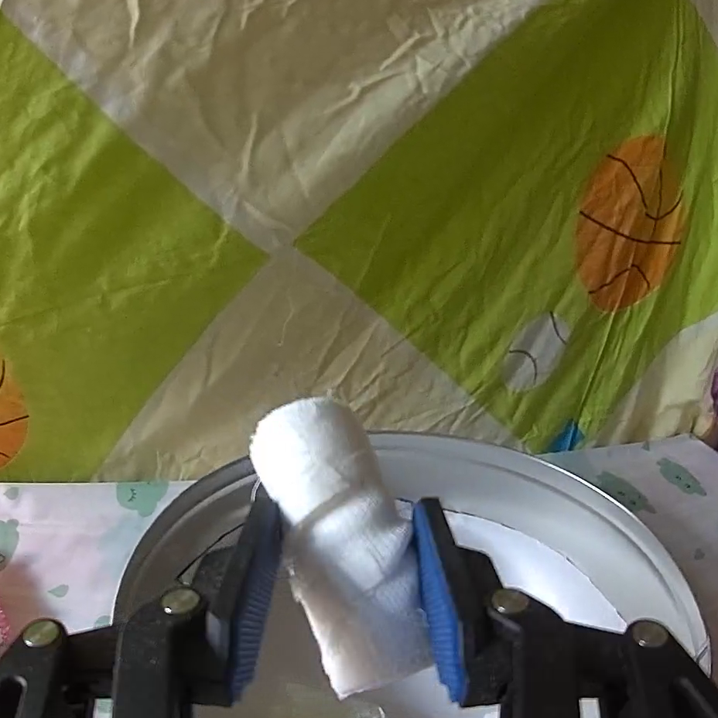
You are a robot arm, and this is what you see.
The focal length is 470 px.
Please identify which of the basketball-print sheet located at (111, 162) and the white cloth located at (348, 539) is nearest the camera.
The white cloth.
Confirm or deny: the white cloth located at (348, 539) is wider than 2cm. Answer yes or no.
Yes.
